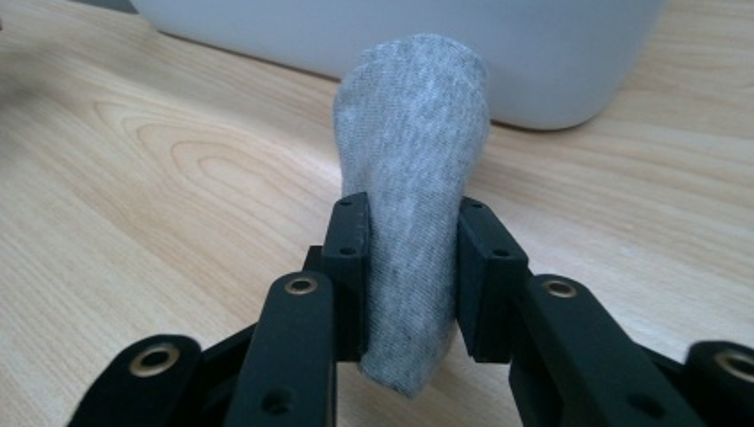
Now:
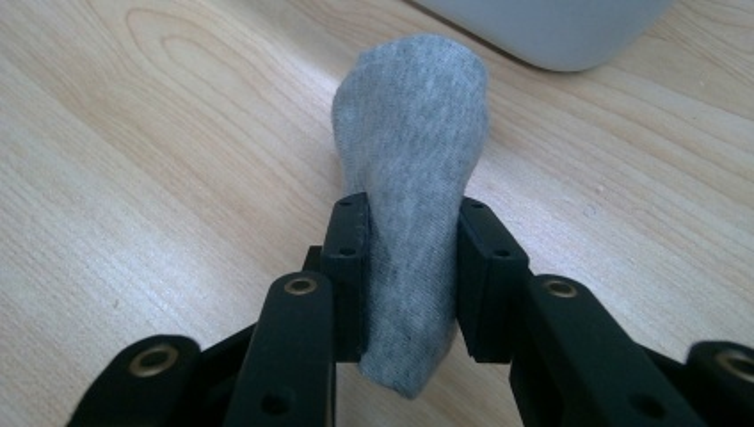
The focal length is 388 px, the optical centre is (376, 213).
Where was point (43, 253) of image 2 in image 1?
[77, 359]
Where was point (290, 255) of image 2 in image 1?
hidden
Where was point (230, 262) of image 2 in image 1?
hidden
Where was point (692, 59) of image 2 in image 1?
[686, 101]
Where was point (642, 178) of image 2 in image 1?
[673, 211]
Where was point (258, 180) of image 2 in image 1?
[281, 265]
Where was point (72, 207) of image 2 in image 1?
[109, 311]
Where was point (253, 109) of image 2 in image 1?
[275, 204]
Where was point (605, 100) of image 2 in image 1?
[609, 147]
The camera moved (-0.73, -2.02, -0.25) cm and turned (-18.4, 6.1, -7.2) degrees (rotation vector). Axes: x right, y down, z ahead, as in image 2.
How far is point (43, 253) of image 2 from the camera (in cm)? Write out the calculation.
Same point in image 1: (77, 359)
Lens distortion: small
Without the rotation = (77, 359) rotated by (18.4, -6.1, 7.2) degrees = (15, 194)
Disparity in y = 194 - 253 = -59 px
Pixels from centre = 194 - 213 = -19 px
Depth = (focal length × move down - pixels from centre × move ahead) / disparity = (388 × (-2.02) - (-19) × (-0.25)) / (-59) = (-783.76 - 4.75) / (-59) = -788.51 / (-59) = 13.4 cm
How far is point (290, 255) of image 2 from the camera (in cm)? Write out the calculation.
Same point in image 1: hidden, so can't triangulate
Depth by eye ≈ 13.6 cm
